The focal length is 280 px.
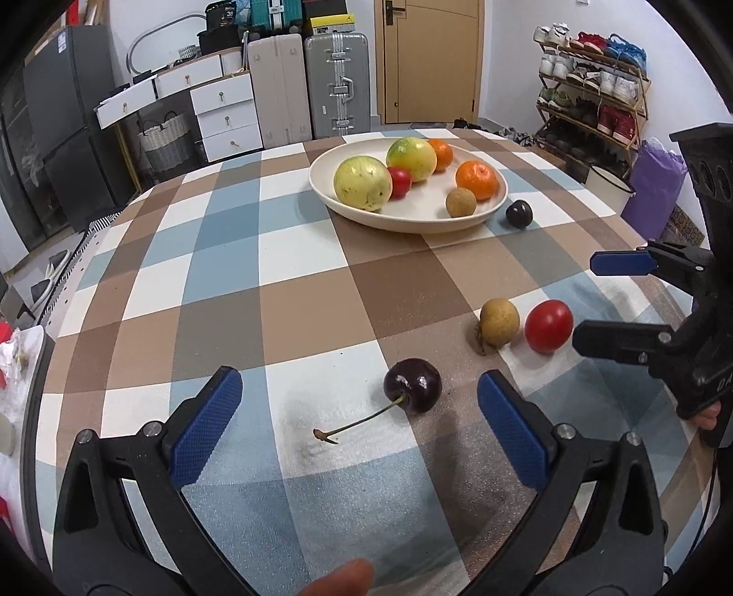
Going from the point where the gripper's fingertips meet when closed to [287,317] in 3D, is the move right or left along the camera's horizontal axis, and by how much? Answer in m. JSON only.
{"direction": "left", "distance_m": 0.046}

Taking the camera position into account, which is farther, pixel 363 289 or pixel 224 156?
pixel 224 156

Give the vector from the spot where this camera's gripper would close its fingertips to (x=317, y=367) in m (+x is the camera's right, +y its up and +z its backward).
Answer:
(-0.023, -0.009, -0.020)

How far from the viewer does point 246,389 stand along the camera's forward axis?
0.141 meters

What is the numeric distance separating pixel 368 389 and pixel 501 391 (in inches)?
2.87

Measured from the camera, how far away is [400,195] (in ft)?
0.831

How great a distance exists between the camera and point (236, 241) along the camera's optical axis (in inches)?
9.18

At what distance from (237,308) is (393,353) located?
109 mm

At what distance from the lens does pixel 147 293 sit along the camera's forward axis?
0.194 metres

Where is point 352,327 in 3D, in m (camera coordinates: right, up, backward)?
(-0.004, -0.024, -0.168)

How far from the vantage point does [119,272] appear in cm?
21.7

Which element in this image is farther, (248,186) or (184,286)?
(248,186)

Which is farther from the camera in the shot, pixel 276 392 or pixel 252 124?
pixel 252 124

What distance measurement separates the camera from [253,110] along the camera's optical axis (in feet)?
4.205

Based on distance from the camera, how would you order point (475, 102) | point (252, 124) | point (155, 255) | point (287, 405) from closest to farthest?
point (287, 405), point (155, 255), point (252, 124), point (475, 102)

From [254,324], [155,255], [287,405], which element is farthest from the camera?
[155,255]

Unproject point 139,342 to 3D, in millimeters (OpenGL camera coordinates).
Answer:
(-165, -41, -161)

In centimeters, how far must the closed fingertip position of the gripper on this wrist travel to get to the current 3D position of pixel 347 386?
2.2

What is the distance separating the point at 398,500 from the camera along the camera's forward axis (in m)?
0.100

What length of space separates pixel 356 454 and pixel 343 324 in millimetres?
78

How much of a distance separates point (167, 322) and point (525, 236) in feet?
1.015

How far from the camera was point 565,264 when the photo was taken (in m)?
0.200

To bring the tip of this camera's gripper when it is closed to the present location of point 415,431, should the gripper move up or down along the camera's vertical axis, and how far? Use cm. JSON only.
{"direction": "down", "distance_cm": 3.5}

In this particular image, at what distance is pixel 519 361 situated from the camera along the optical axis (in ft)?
0.472

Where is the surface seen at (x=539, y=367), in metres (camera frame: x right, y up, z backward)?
(0.108, -0.048, -0.139)

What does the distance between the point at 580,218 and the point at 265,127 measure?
1618 millimetres

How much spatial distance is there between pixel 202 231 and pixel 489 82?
2809 mm
